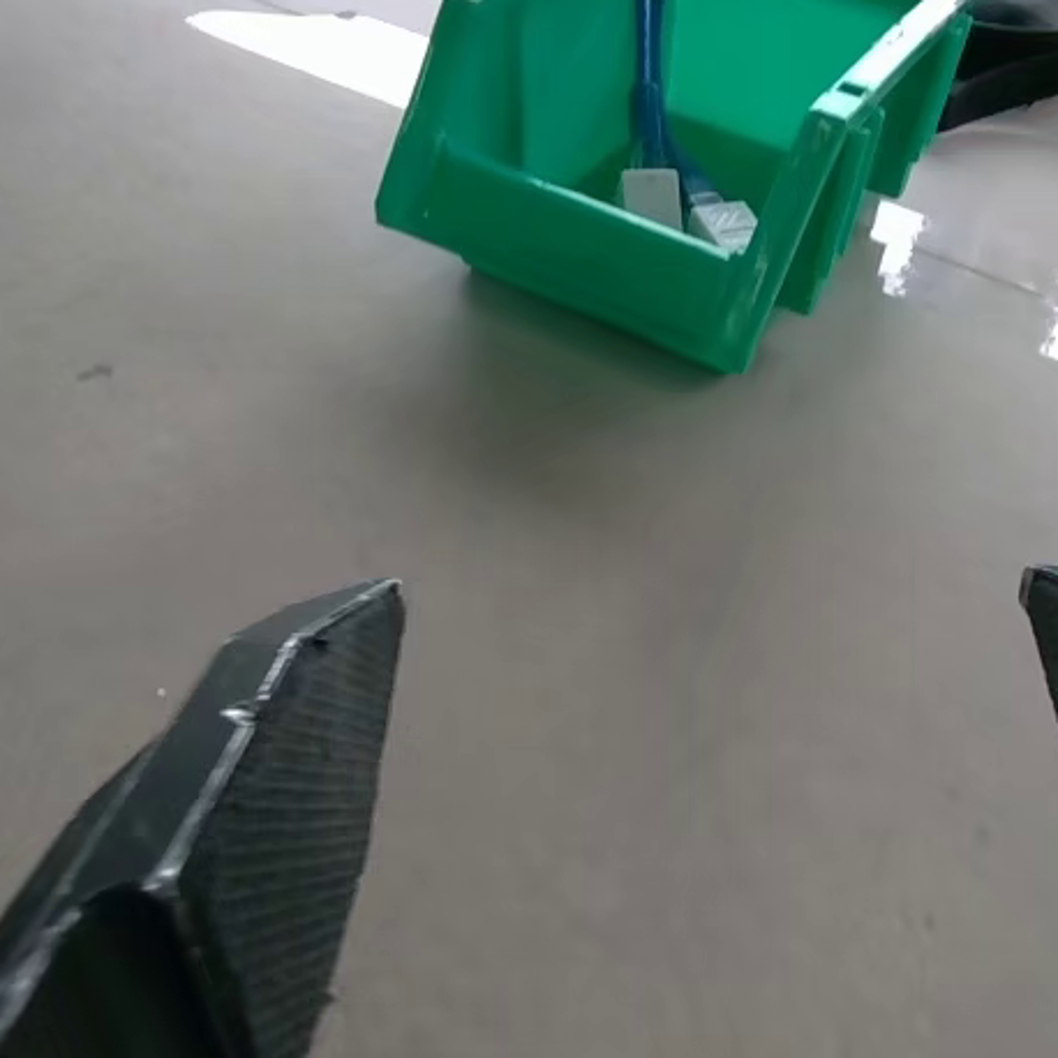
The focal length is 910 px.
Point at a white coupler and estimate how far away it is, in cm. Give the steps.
Location: (657, 197)
Endpoints: (622, 199), (680, 199)
Span in pixels = 680 - 622 = 58 px
Actual span ≈ 1.9 cm
Depth = focal length · actual span / span in pixels = 910 · 1.9 / 58 = 29.8 cm
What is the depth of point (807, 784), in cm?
19.1
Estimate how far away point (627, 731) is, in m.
0.197
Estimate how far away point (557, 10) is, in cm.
29.2
